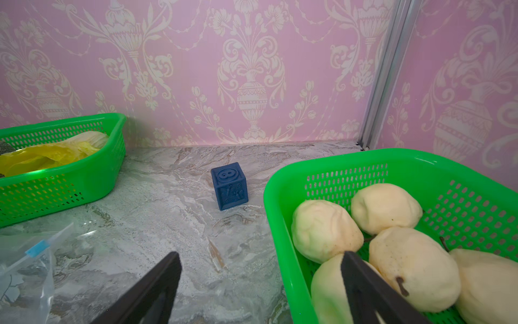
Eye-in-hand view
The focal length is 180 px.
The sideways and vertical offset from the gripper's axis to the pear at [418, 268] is 14.2 cm to the right and 6.7 cm down.
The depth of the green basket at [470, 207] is 22.0 cm.
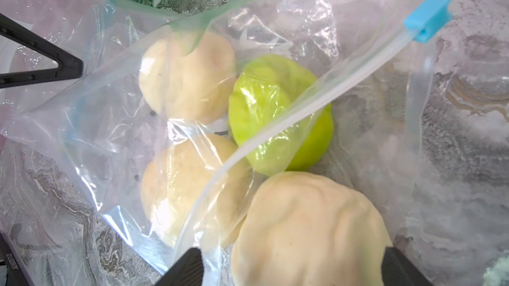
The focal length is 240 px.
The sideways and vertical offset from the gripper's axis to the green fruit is 1.0 cm to the left and 4.7 cm up.
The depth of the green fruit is 13.9 cm.
